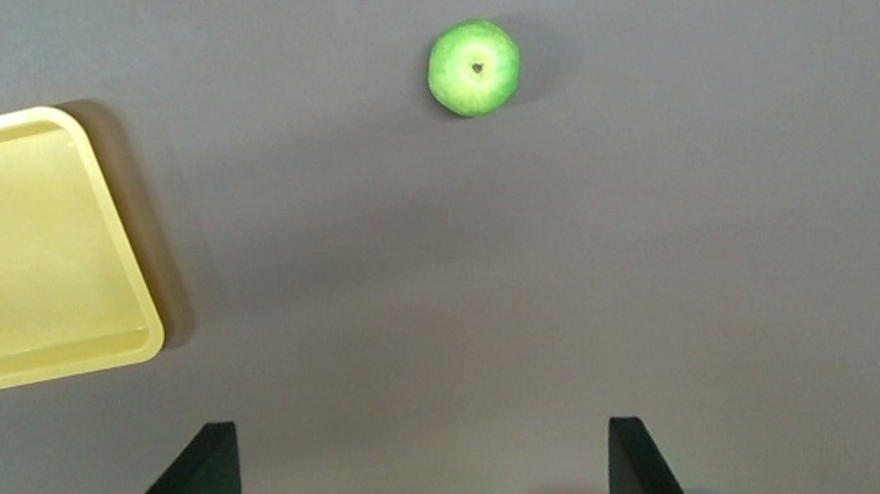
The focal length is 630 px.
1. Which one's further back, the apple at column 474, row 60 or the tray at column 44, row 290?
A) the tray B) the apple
A
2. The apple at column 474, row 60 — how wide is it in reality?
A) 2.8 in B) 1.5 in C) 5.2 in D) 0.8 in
A
